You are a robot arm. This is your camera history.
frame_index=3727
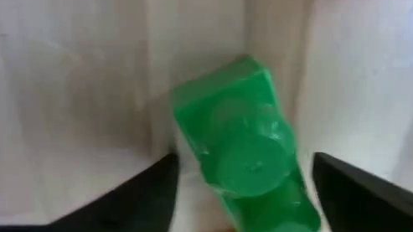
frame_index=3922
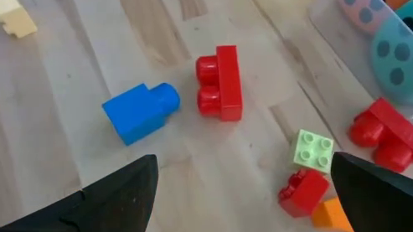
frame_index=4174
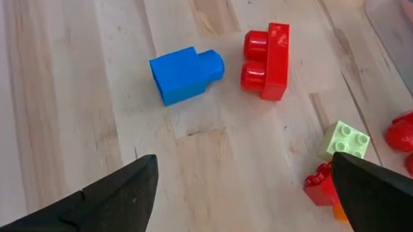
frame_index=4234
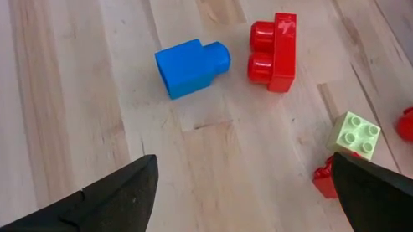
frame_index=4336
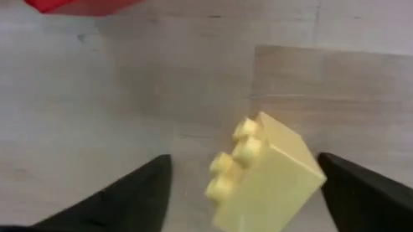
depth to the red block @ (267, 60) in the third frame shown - 23 centimetres.
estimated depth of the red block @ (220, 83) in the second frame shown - 24 centimetres.
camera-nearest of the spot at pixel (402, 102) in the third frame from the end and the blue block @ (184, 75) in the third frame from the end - The blue block @ (184, 75) in the third frame from the end.
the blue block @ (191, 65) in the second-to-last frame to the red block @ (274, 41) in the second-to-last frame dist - 7 centimetres.
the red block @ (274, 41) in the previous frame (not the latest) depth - 23 centimetres.
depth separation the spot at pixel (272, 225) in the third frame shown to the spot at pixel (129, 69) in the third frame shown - 4 centimetres.
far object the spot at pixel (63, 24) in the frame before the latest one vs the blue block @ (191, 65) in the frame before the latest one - The spot at pixel (63, 24) in the frame before the latest one.
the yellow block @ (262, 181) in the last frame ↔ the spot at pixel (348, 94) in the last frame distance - 5 centimetres.
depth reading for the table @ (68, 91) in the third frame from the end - 24 centimetres.
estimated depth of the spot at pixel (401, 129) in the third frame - 23 centimetres.
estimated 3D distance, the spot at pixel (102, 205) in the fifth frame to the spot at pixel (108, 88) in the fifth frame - 5 centimetres.
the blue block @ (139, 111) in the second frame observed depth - 22 centimetres.
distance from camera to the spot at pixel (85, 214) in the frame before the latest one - 6 centimetres.
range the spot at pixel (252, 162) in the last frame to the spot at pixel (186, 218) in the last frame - 6 centimetres.
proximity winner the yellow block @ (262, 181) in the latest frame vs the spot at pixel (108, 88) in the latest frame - The yellow block @ (262, 181) in the latest frame.
